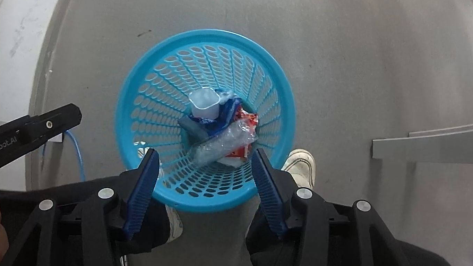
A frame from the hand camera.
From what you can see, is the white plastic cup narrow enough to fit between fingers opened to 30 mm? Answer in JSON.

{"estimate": false}

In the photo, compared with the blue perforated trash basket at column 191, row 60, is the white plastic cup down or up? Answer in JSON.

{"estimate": "down"}

